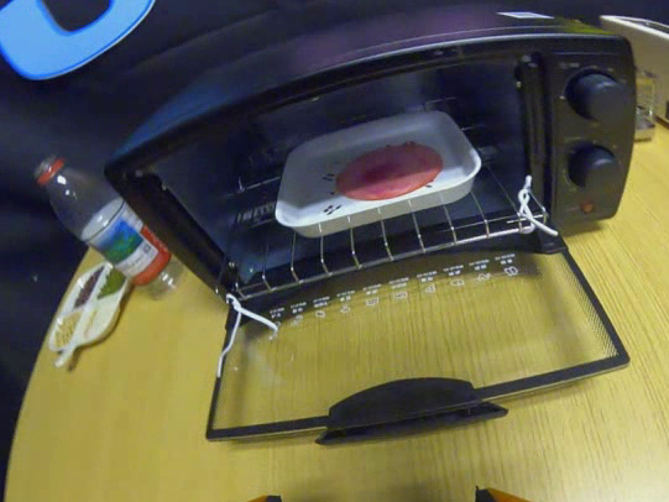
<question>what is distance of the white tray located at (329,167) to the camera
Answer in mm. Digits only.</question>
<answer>331</answer>
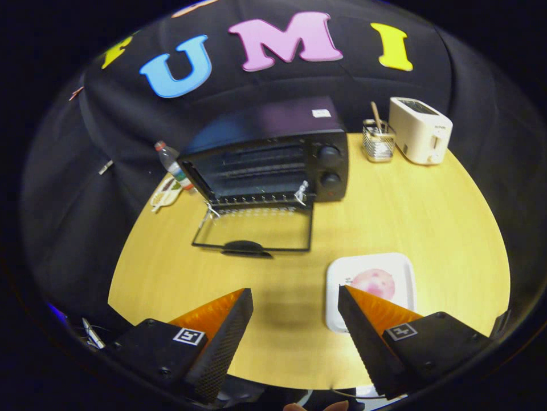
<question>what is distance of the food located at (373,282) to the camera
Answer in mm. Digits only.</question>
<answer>251</answer>
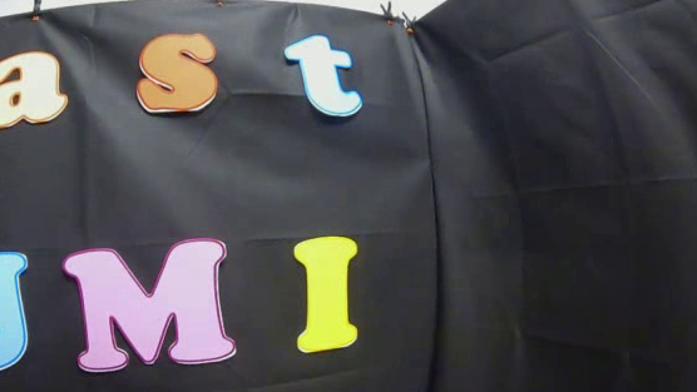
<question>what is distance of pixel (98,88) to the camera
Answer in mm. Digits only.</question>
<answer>839</answer>
